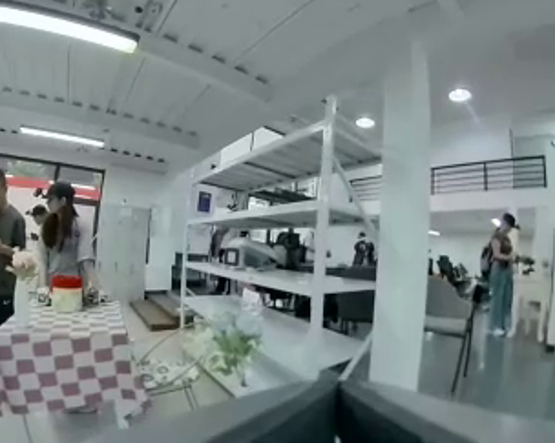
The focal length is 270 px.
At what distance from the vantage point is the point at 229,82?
2.510 m

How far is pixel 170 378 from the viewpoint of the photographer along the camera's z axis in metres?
1.336

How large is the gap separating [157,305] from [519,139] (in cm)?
952.5

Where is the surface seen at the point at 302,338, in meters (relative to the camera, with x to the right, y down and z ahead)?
(0.151, 0.791, 1.761)

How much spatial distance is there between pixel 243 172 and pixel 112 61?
179.6 cm

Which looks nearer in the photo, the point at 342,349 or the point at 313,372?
the point at 313,372

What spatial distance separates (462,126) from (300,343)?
25.443 feet

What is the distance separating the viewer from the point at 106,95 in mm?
3093

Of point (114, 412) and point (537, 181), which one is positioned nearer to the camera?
point (114, 412)

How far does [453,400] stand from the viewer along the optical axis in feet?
4.301

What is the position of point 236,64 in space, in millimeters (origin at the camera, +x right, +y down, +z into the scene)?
(-424, -1491, 2498)

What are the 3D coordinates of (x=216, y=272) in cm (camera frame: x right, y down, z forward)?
(-48.4, 39.4, 214.7)

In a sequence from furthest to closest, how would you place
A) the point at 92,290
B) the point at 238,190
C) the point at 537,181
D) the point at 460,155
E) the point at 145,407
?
the point at 460,155, the point at 537,181, the point at 238,190, the point at 92,290, the point at 145,407

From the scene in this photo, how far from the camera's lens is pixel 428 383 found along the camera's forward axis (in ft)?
5.146

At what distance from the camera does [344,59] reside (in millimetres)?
1979

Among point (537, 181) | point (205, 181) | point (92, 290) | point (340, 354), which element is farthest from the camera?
point (537, 181)

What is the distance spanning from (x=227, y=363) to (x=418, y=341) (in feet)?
4.081

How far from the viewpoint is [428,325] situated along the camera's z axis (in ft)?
5.097

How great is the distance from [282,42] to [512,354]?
11.816 feet

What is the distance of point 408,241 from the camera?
1398mm

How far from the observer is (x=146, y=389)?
1.159 metres

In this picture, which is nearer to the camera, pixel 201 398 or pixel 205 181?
pixel 201 398

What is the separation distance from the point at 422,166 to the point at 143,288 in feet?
16.841
